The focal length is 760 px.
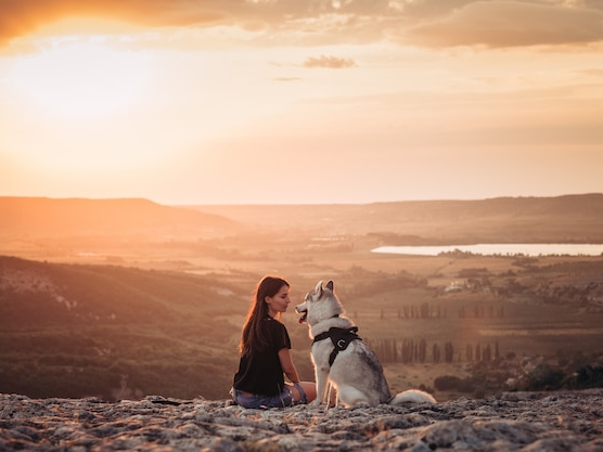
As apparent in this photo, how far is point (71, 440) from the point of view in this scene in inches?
380

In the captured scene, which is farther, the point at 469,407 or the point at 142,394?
the point at 142,394

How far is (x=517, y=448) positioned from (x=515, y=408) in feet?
16.6

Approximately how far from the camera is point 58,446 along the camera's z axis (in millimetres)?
9316

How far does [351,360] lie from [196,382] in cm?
6291

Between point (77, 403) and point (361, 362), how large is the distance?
566cm

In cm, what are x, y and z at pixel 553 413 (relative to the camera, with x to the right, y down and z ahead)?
(401, 299, 1202)

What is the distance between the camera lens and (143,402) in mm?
14715

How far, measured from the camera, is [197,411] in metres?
12.3

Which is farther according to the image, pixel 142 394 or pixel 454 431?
pixel 142 394

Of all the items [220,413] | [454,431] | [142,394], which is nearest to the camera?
[454,431]

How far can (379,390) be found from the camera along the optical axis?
1271cm

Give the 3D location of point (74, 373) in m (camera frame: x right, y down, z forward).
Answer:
(-19.33, 12.56, 64.34)

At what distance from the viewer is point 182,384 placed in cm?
7201

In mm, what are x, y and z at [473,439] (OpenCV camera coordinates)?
(1995, 2482, 8770)

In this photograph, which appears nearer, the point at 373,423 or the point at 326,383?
the point at 373,423

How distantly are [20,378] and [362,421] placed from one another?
181 feet

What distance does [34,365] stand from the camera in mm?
64405

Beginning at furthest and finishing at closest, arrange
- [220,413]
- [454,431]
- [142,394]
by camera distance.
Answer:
[142,394], [220,413], [454,431]

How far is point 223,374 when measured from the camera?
7738cm

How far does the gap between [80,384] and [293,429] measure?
2169 inches

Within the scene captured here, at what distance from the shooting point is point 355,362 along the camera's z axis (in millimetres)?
12686

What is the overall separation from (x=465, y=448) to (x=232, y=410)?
502 cm
